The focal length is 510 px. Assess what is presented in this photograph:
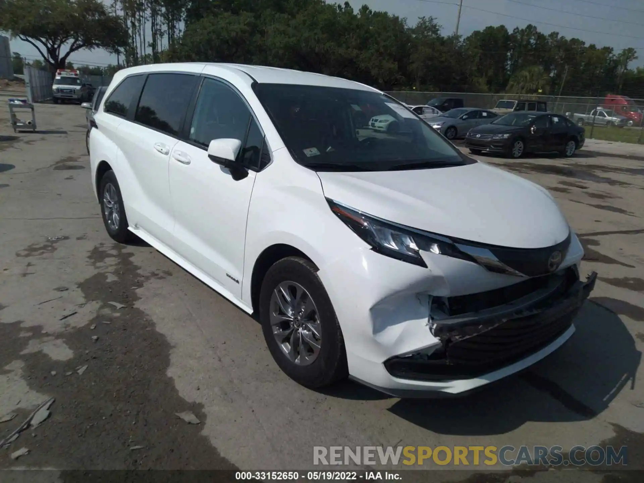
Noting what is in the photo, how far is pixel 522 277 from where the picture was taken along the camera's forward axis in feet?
9.29

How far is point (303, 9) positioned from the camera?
54.7m

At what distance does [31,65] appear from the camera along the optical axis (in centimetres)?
3628

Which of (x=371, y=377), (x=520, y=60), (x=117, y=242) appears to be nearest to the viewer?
(x=371, y=377)

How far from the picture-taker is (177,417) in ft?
9.69

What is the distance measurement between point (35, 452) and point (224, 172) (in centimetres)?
205

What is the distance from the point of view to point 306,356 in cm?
315

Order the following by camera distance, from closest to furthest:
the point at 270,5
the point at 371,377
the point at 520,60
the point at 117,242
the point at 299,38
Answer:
the point at 371,377 → the point at 117,242 → the point at 299,38 → the point at 270,5 → the point at 520,60

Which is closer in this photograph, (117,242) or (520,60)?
(117,242)

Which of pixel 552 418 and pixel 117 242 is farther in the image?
pixel 117 242

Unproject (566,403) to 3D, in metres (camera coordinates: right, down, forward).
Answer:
(1.57, 1.04, 3.25)

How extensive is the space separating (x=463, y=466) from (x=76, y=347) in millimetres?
2706

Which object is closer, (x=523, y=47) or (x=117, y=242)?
(x=117, y=242)

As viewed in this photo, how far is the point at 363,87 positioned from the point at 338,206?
2155mm

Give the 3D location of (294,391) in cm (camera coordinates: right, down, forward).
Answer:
(-17, 96, 324)

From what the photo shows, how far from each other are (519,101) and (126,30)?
41782 mm

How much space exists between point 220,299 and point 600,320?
3.34m

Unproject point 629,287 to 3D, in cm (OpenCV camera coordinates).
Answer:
(319, 48, 525)

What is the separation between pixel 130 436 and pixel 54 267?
2.86 metres

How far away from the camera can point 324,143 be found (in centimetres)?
358

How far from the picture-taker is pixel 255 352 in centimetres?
368

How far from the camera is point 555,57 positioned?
2712 inches

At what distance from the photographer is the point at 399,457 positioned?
2.77 metres
